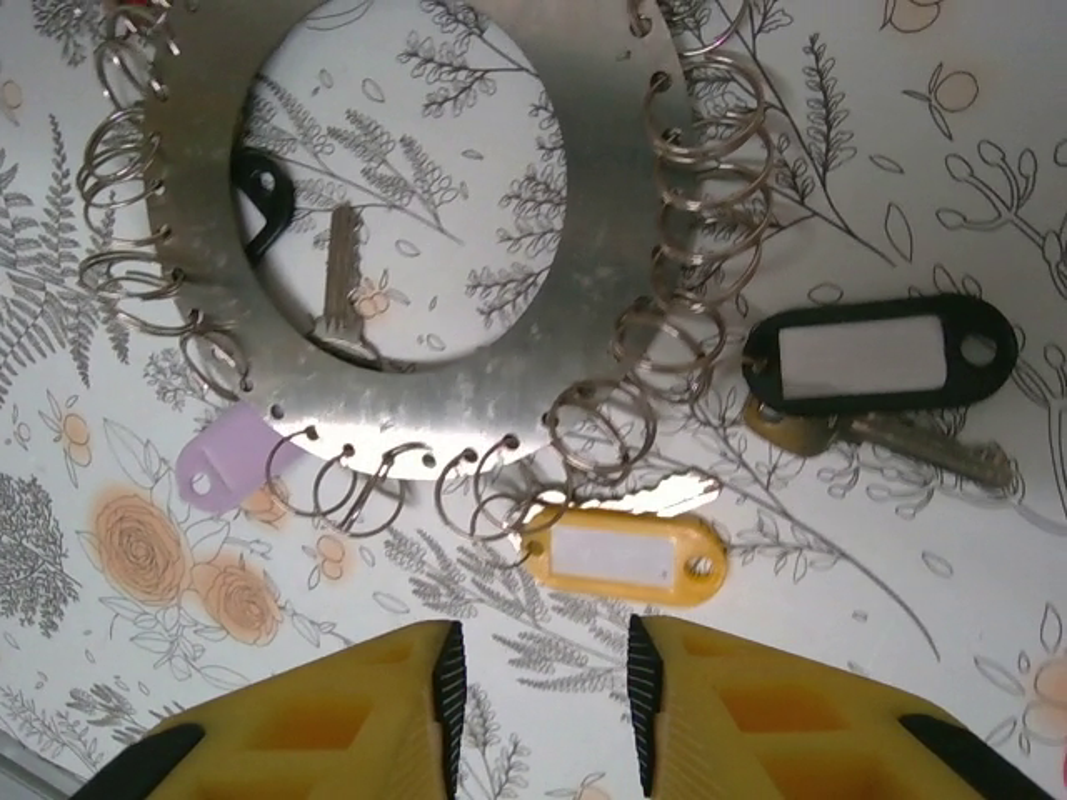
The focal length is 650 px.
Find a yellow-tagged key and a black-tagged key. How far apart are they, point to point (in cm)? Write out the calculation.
Yellow-tagged key: pixel (661, 559), depth: about 15.2 cm
Black-tagged key: pixel (942, 350), depth: about 12.6 cm
Difference across the image: about 6.9 cm
Depth difference = 15.2 - 12.6 = 2.6 cm
Straight-line distance = sqrt(difference across the image^2 + depth difference^2) = sqrt(6.9^2 + 2.6^2) = 7.4 cm
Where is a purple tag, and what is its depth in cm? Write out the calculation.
Location: (220, 467)
Edges: (205, 429), (256, 490)
Size in the image = sqrt((256 - 205)^2 + (490 - 429)^2) = 80 px
Actual size: about 2.2 cm
Depth = focal length * actual size / size in the image = 650 * 2.2 / 80 = 17.9 cm
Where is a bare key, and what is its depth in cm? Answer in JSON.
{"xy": [806, 437], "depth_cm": 13.6}
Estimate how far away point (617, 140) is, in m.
0.136
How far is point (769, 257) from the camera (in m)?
0.133
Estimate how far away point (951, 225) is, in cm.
12.2
